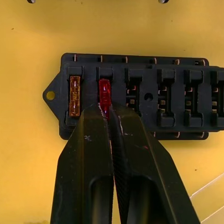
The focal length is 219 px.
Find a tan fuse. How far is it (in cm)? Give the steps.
Location: (75, 96)
Endpoints: (74, 116), (74, 76)
Size in the image = 116 - 76 = 40 px
Actual size ≈ 1.9 cm
Depth = focal length · actual size / size in the image = 219 · 1.9 / 40 = 10.4 cm
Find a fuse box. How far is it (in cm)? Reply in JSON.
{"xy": [144, 98], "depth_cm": 10.8}
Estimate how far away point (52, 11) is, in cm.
13.0
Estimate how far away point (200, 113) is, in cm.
11.0
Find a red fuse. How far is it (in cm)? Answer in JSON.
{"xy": [105, 91], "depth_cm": 10.4}
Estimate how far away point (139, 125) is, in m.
0.075
